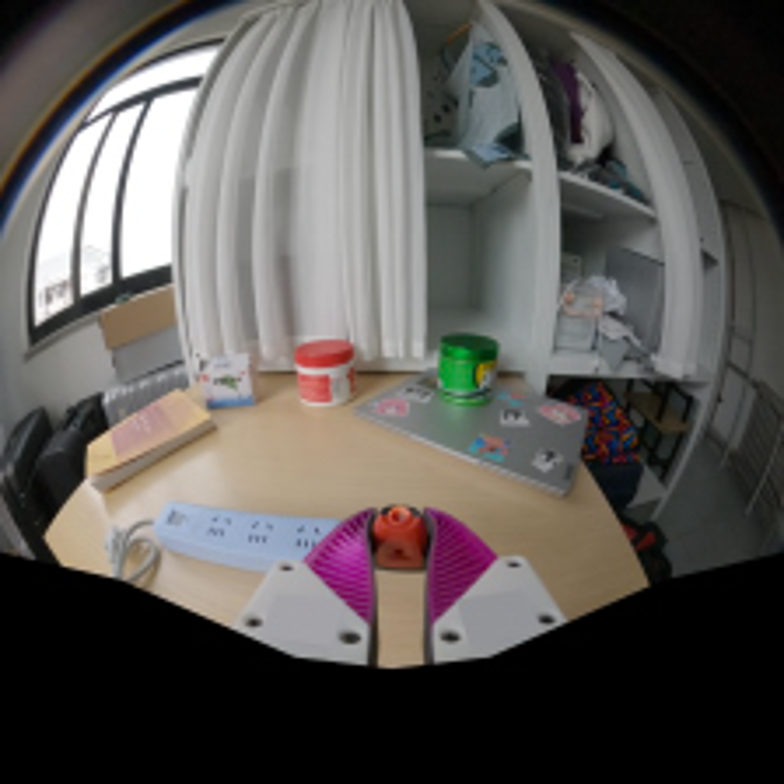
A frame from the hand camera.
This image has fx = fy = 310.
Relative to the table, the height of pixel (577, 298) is 0.168 m.
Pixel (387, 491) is 0.000 m above the table.
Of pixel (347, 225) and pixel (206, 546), pixel (206, 546) is lower.
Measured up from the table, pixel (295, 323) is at 0.112 m.
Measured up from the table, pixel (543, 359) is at 0.035 m.
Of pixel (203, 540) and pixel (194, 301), pixel (203, 540) is lower.
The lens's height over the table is 0.225 m.
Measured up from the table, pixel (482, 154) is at 0.446 m.
